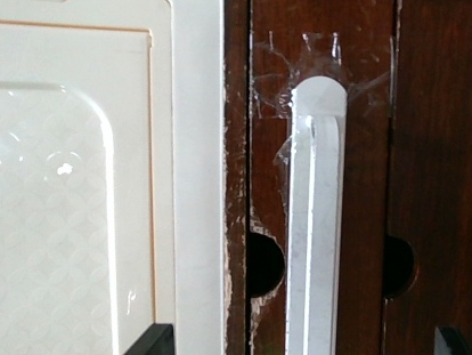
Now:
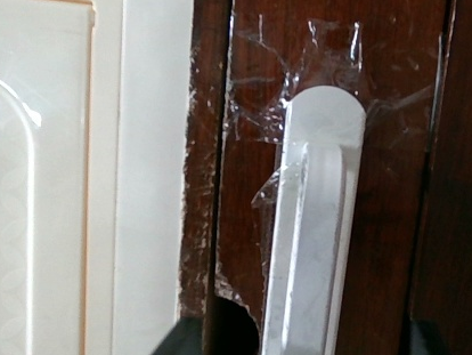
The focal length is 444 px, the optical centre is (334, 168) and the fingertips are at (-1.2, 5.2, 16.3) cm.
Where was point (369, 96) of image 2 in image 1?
[348, 81]
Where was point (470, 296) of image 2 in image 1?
[428, 214]
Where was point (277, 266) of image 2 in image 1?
[295, 204]
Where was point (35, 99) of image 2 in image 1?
[110, 102]
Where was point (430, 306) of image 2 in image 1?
[402, 224]
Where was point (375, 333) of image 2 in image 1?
[366, 249]
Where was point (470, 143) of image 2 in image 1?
[417, 108]
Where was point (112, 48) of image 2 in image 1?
[165, 61]
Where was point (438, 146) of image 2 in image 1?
[396, 112]
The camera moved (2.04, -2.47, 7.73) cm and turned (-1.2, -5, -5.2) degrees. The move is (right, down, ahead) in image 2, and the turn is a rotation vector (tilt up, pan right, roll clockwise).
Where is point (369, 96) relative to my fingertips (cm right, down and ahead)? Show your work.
Match in image 1: (348, 81)
Lens distortion: small
With the camera's turn undone = (348, 81) rotated by (1.2, 5, 5.2) degrees = (395, 74)
Shift in x = 395 − 369 = 26 px
Pixels from centre = 395 − 334 = 61 px
Depth = (focal length × move right − pixels from centre × move ahead) ÷ shift = (444 × 2.04 − 61 × 7.73) ÷ 26 = (905.76 − 471.53) ÷ 26 = 434.23 ÷ 26 = 16.7 cm
Right of the camera = (x − centre x) × depth ÷ focal length = (369 − 334) × 16.7 ÷ 444 = 1.3 cm
Down from the camera = (y − centre y) × depth ÷ focal length = (96 − 168) × 16.7 ÷ 444 = -2.7 cm
From the fingertips = (right, down, depth) − fingertips = (1.3, -2.7, 16.7) − (-1.2, 5.2, 16.3) = (2.5, -7.9, 0.4) cm
Between the fingers? no
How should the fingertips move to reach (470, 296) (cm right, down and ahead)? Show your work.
Match in image 1: (428, 214)
Lens distortion: small
With the camera's turn undone = (428, 214) rotated by (1.2, 5, 5.2) degrees = (465, 216)
Shift in y = 216 − 296 = -80 px
Pixels from centre = 216 − 168 = 48 px
Depth = (focal length × move down − pixels from centre × move ahead) ÷ shift = (444 × (-2.47) − 48 × 7.73) ÷ (-80) = (-1096.68 − 371.04) ÷ (-80) = -1467.72 ÷ (-80) = 18.3 cm
Right of the camera = (x − centre x) × depth ÷ focal length = (470 − 334) × 18.3 ÷ 444 = 5.6 cm
Down from the camera = (y − centre y) × depth ÷ focal length = (296 − 168) × 18.3 ÷ 444 = 5.3 cm
From the fingertips = (right, down, depth) − fingertips = (5.6, 5.3, 18.3) − (-1.2, 5.2, 16.3) = (6.8, 0.1, 2.0) cm
Between the fingers? no
